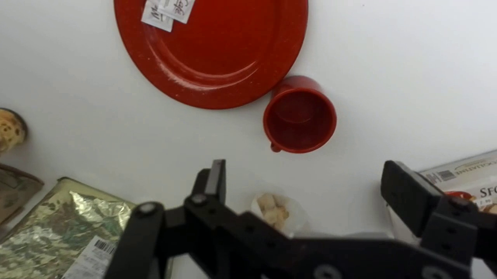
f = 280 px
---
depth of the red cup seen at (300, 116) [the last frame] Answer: 44.3 centimeters
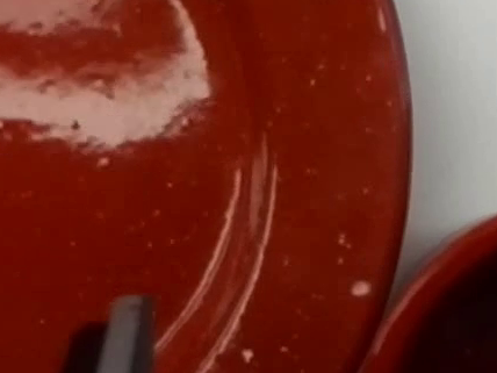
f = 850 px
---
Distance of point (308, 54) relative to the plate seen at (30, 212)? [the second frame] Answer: 9.3 centimeters
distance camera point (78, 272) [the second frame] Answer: 24.5 centimeters
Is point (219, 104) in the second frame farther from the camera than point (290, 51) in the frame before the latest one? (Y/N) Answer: N
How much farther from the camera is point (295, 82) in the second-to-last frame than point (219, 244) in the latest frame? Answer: 14.8 centimeters
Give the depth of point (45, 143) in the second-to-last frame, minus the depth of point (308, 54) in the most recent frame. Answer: 31.1 centimeters
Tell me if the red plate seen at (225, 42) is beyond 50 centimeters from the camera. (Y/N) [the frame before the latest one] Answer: N
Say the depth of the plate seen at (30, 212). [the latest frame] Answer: 24.8 centimeters
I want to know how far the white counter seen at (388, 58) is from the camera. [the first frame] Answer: 39.2 centimeters
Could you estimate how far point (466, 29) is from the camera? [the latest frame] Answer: 23.0 centimeters
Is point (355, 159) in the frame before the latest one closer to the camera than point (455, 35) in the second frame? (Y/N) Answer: N
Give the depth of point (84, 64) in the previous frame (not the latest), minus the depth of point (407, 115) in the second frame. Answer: 23.4 centimeters
